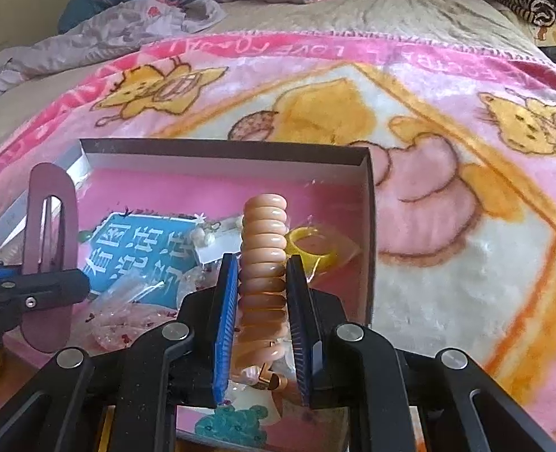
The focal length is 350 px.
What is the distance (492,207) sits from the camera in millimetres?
253

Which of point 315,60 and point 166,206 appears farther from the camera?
point 315,60

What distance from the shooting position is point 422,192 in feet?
0.91

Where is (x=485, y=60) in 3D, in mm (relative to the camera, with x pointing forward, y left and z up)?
(495, -388, 287)

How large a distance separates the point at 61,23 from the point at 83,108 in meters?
0.89

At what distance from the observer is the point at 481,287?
0.20 m

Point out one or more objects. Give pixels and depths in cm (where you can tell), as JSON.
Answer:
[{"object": "box", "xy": [368, 204], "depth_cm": 23.6}, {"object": "orange coil tie", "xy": [264, 243]}, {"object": "hair clip", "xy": [51, 204], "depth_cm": 15.9}]

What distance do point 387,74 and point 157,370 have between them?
49.8cm

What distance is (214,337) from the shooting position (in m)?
0.08

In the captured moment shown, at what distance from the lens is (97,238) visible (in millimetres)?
263

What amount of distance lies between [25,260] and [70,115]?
413mm

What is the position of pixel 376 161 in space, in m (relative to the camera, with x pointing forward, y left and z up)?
(0.314, -0.094, 0.059)

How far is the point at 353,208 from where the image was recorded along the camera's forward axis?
0.877ft

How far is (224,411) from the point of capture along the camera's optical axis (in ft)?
0.55

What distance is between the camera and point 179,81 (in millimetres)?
488

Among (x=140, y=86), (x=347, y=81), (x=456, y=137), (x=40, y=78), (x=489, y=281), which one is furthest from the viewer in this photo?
(x=40, y=78)

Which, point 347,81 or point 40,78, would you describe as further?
point 40,78

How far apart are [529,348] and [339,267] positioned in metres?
0.14
